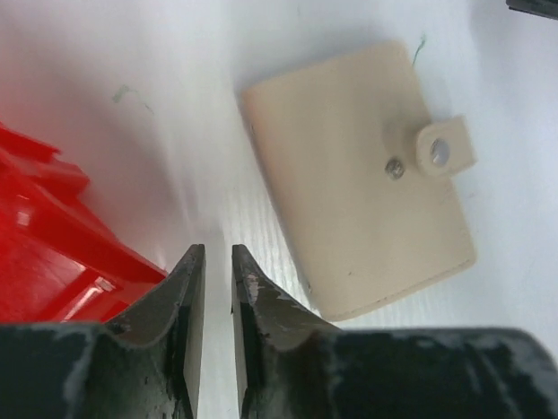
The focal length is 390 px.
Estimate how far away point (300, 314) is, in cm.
8.2
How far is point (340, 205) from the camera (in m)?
0.159
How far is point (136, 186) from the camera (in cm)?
16.5
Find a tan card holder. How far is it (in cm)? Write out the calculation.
Pixel: (358, 158)
Endpoints: (332, 59), (415, 290)
Size in pixels = sqrt((415 - 332)**2 + (290 - 59)**2) = 245 px
Real size ~ 10.1 cm
Distance = focal length * real size / size in pixels = 390 * 10.1 / 245 = 16.1 cm
